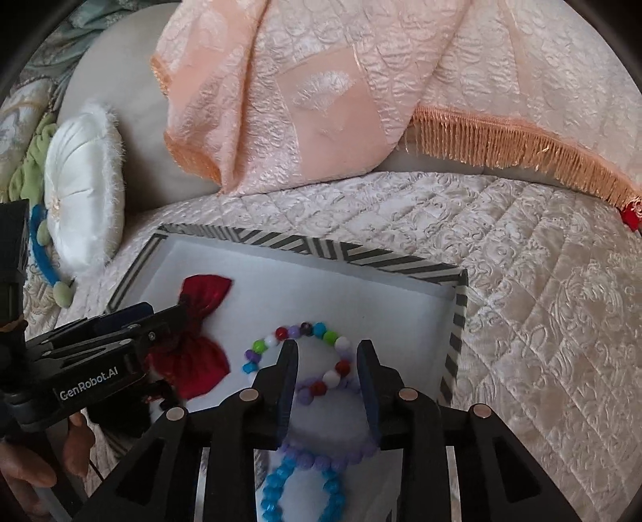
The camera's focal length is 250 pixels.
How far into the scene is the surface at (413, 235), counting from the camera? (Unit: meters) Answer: 0.20 meters
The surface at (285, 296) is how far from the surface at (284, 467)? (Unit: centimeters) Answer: 12 centimeters
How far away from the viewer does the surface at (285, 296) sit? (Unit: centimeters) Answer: 19 centimeters
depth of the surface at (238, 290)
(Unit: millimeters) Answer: 207 millimeters
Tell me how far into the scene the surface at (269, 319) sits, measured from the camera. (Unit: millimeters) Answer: 183 millimeters
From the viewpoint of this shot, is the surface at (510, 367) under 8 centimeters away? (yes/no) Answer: No
